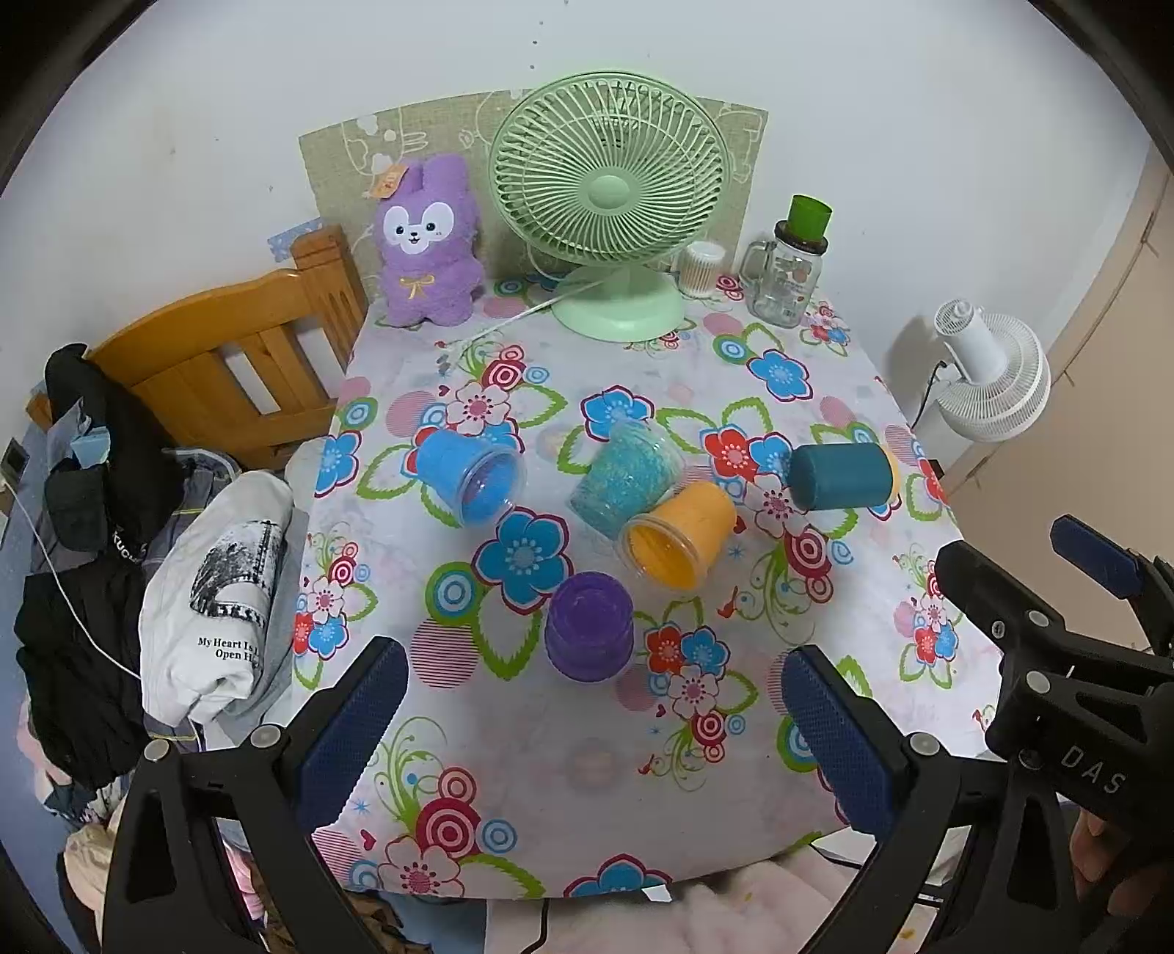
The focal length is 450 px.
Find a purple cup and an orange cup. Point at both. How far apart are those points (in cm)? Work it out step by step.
Purple cup: pixel (588, 617), depth ≈ 27.5 cm
Orange cup: pixel (682, 538), depth ≈ 31.0 cm
Gap across the image ≈ 8.1 cm
Depth gap = 31.0 - 27.5 = 3.5 cm
Distance = √(gap across the image² + depth gap²) = √(8.1² + 3.5²) = 8.8 cm
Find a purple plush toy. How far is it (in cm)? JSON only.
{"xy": [425, 227], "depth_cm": 42.4}
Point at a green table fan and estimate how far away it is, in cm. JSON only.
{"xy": [609, 170], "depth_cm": 29.3}
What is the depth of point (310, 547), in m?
0.372
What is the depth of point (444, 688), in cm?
32.0
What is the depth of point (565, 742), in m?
0.305
